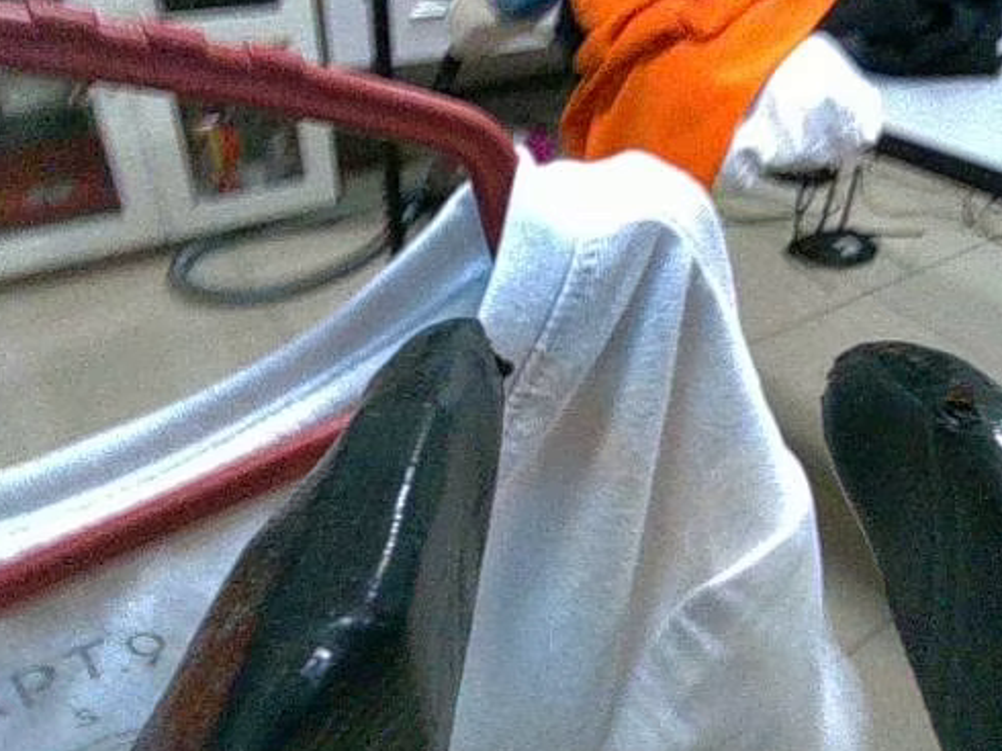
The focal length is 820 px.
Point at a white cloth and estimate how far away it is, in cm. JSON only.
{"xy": [818, 113], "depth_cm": 59.0}
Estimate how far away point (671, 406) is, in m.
0.154
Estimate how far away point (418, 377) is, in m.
0.082
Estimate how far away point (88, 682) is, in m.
0.168
